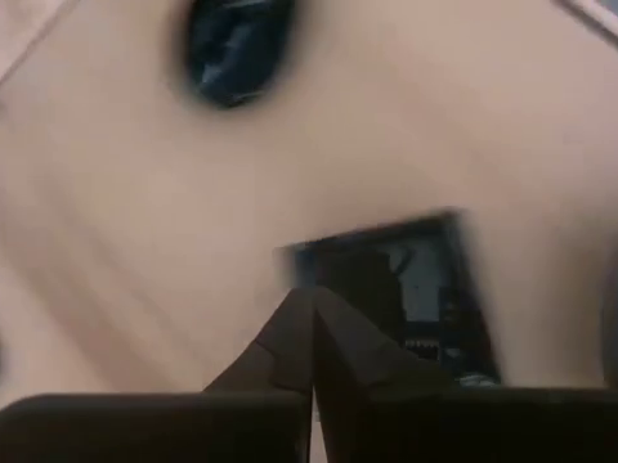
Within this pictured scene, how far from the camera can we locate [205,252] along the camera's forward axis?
17.4 cm

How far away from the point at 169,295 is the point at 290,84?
10.3 centimetres

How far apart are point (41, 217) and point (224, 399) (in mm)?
247

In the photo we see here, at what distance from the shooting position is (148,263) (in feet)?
0.58

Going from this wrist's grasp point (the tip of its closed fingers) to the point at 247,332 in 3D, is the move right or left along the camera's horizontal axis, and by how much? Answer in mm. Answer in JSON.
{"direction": "left", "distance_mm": 26}

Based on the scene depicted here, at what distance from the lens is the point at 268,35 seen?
163 millimetres

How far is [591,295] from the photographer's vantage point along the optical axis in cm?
15.8

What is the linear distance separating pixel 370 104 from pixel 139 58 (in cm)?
10.5

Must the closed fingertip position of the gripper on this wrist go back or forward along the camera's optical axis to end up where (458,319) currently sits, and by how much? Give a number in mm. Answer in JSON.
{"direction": "forward", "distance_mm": 43}

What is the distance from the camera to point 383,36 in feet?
0.56

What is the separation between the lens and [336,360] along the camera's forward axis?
7.6cm

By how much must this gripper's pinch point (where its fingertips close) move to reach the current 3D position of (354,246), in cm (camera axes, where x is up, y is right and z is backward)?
(1.4, 1.6, -5.3)

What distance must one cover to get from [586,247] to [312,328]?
127 mm

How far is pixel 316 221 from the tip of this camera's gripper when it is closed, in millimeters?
64

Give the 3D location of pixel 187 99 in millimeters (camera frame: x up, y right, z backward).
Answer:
(57, -53, -178)

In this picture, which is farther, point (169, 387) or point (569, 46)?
point (169, 387)

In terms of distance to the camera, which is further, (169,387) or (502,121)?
(169,387)

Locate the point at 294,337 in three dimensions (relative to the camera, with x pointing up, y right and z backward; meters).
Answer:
(-0.019, -0.003, -0.076)

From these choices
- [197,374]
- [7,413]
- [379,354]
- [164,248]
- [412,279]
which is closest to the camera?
[7,413]

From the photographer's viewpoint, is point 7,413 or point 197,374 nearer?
point 7,413

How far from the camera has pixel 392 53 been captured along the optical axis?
0.559 feet

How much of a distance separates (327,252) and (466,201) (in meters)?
0.06

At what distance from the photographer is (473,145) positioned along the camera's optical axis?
0.17 meters

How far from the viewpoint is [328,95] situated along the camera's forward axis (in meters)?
0.17

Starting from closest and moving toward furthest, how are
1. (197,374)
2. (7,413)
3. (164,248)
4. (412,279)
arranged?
(7,413), (412,279), (164,248), (197,374)

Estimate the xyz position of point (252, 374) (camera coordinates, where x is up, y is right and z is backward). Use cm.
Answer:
(-2.1, -0.8, -6.1)

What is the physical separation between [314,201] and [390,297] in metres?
0.05
